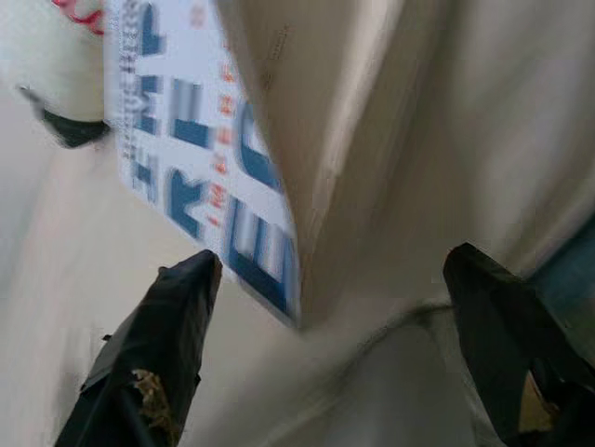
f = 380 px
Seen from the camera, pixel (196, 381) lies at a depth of 0.085 meters.
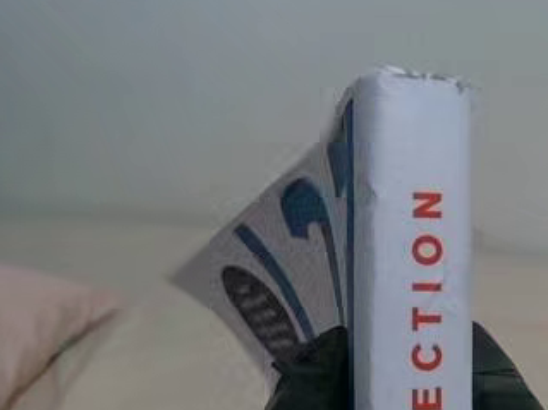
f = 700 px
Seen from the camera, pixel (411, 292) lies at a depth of 0.069 meters.
